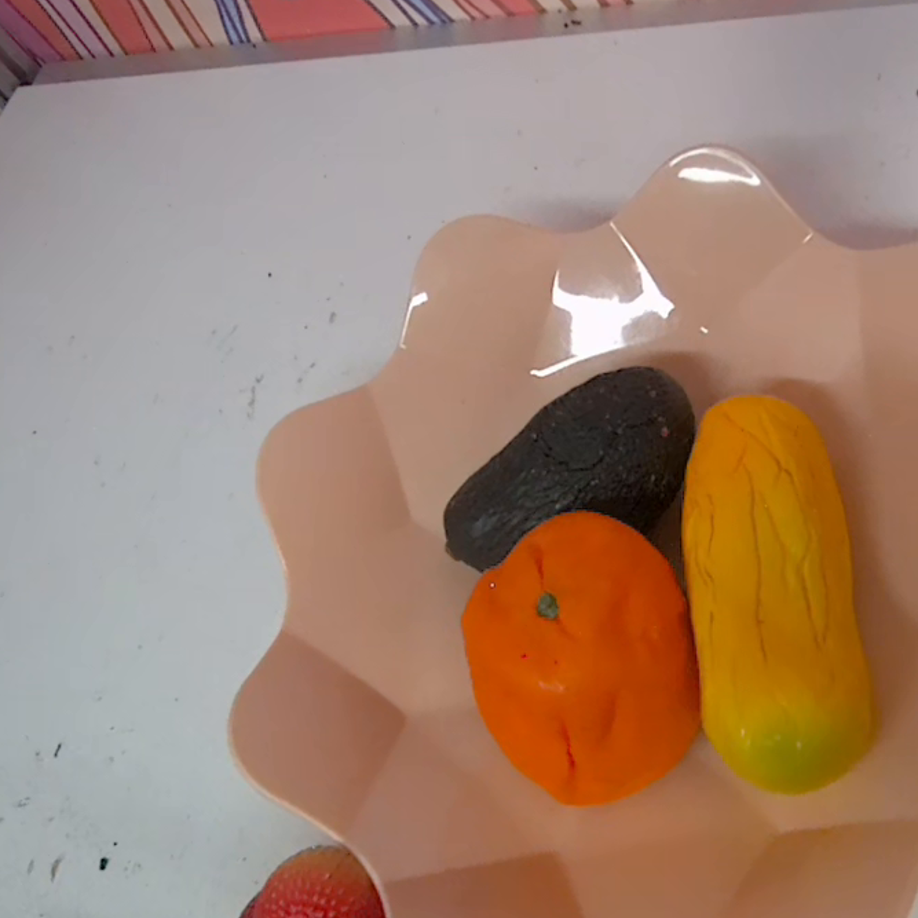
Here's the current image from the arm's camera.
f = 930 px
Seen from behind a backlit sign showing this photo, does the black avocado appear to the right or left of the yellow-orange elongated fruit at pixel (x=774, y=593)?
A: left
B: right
B
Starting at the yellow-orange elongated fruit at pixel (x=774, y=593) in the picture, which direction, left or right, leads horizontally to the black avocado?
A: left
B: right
A
